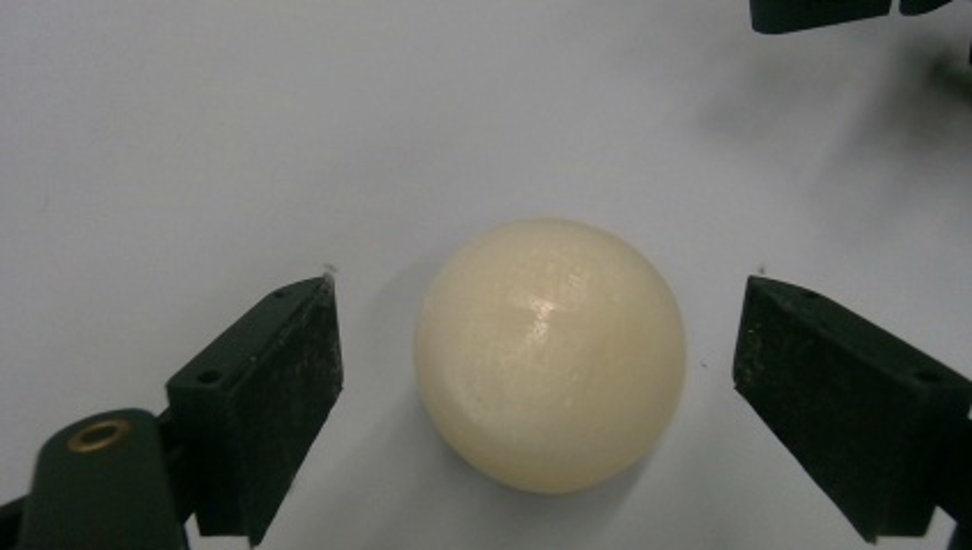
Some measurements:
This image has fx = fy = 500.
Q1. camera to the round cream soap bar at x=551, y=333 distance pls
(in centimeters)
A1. Around 11.4 centimeters.

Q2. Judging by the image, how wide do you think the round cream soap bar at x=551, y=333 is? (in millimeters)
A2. Around 63 millimeters.

